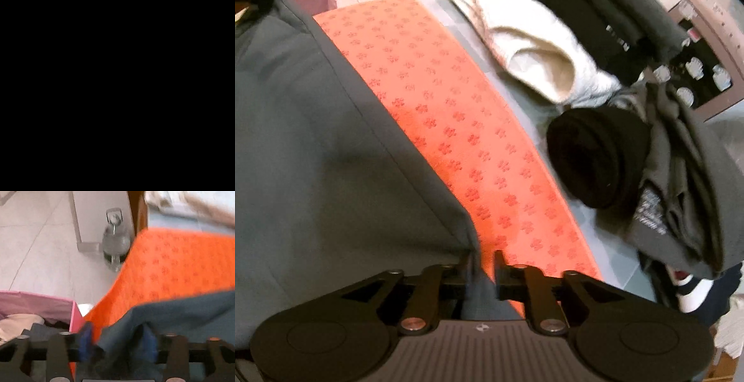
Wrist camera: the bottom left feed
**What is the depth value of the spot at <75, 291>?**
1.222 meters.

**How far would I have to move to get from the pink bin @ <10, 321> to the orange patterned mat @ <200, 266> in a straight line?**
0.426 meters.

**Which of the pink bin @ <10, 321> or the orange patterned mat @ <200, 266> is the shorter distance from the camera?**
The orange patterned mat.

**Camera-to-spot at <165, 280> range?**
0.256 meters.

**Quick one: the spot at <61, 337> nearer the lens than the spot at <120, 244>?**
Yes.

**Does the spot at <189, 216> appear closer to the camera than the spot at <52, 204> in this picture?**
Yes.

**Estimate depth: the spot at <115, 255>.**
1.176 meters.

